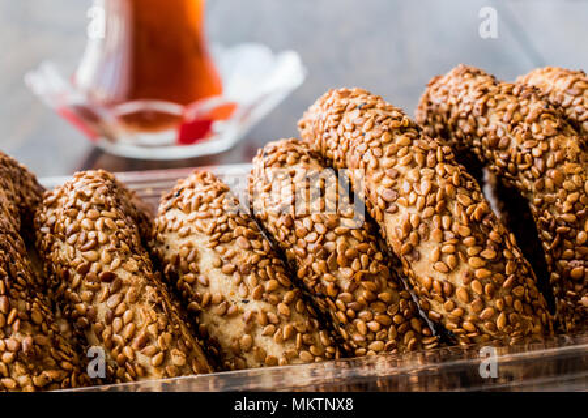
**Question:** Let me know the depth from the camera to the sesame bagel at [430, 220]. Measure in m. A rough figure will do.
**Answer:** 0.20

